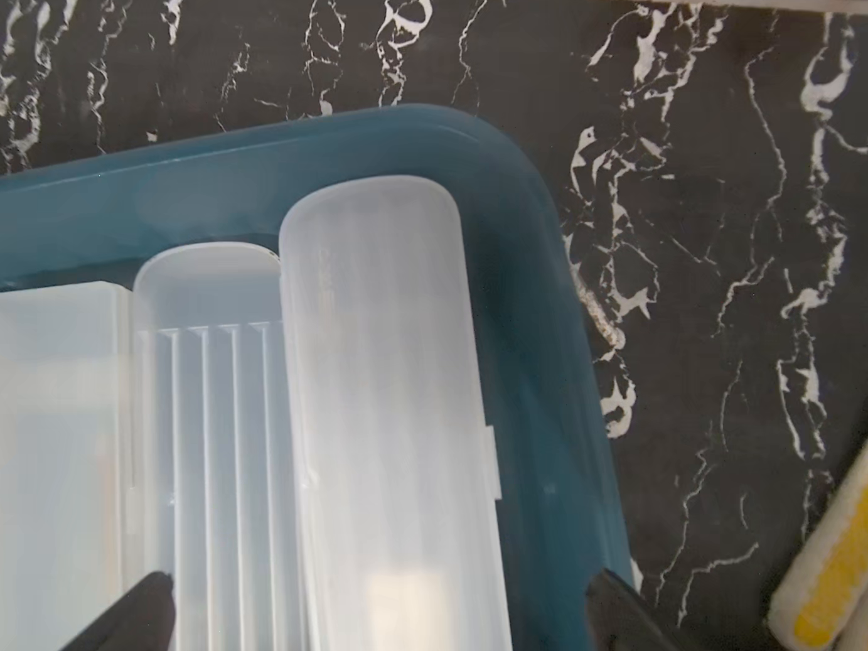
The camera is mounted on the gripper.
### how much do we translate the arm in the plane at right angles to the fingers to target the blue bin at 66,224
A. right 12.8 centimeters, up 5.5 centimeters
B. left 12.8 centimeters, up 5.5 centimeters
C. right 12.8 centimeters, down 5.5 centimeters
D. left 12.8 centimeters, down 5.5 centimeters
B

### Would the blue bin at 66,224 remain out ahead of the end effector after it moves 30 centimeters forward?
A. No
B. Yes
A

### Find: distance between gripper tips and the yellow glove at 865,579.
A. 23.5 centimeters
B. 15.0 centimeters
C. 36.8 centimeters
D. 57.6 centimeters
A

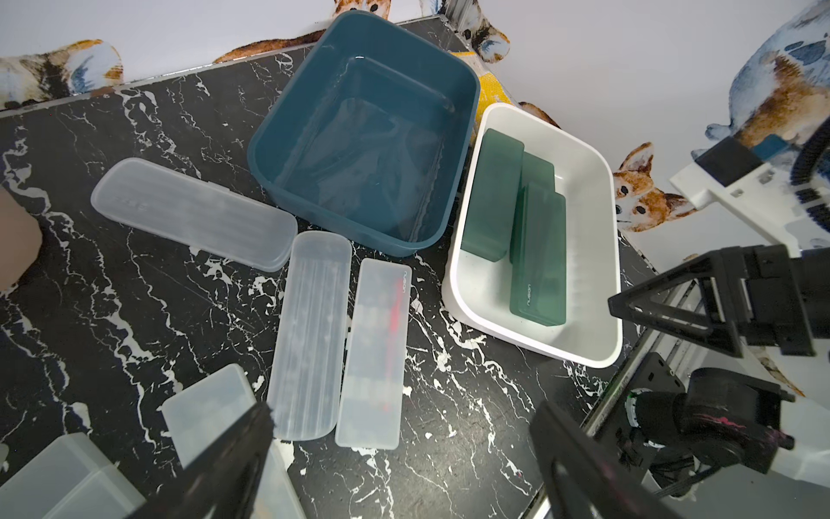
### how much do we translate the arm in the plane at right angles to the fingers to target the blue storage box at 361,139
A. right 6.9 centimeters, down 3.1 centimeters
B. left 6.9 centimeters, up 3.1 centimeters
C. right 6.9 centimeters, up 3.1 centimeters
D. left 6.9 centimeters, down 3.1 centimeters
B

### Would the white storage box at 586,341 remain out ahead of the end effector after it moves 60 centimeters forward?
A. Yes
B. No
B

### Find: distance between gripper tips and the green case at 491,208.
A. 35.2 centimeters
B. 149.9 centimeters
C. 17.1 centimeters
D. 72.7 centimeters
A

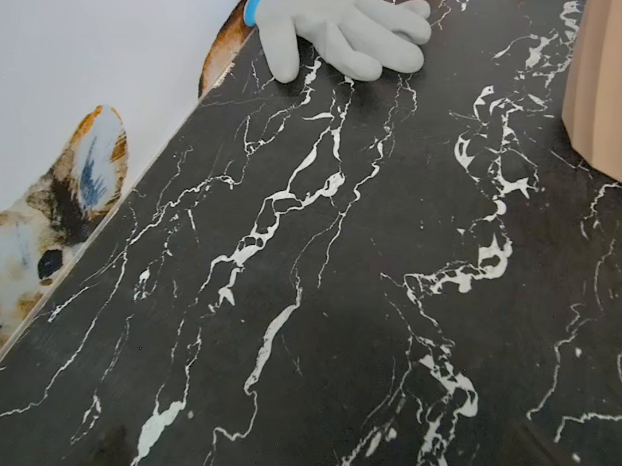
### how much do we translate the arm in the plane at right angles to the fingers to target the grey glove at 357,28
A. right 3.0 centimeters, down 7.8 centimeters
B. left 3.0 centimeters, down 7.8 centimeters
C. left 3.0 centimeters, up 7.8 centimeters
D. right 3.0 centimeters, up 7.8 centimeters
D

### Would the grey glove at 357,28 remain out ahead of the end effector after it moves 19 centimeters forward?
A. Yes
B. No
A

